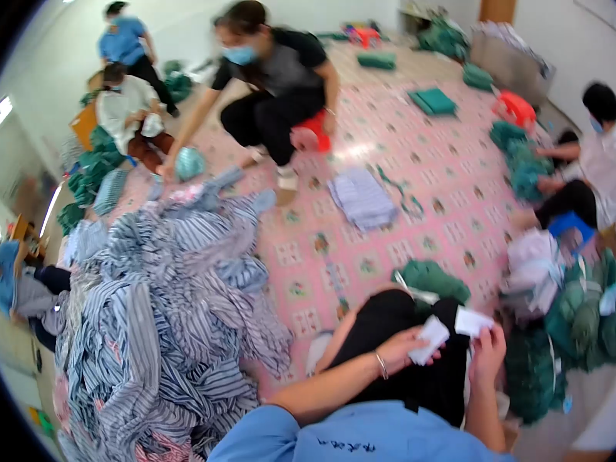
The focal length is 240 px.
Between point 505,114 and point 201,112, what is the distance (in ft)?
7.787

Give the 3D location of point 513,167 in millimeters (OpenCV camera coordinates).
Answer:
(1237, -386, 989)

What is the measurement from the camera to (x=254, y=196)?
1.180 m

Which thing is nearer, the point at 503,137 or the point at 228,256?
the point at 228,256

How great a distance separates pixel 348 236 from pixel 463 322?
682 mm

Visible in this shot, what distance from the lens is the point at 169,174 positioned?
95.5 centimetres

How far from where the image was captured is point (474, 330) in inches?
13.38

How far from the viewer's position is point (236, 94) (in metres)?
0.879

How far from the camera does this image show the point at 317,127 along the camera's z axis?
43.95 inches

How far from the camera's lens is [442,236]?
940mm

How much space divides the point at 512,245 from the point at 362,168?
0.877 metres

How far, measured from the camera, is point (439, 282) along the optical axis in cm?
61.3

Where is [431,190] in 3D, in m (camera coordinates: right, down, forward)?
(0.618, -0.204, 1.064)

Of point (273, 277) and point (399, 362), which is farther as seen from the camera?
point (273, 277)

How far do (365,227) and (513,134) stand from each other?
129.1 centimetres

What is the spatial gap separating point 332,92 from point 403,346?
104.4 cm

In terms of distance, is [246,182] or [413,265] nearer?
[413,265]

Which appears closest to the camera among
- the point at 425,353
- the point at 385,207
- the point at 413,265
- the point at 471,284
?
the point at 425,353

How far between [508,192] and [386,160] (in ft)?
2.531

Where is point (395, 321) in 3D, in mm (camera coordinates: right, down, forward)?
(185, 198, 463)

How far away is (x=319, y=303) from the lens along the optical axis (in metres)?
0.879

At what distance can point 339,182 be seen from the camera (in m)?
1.132

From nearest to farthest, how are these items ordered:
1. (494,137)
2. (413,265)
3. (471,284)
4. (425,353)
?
(425,353)
(413,265)
(471,284)
(494,137)
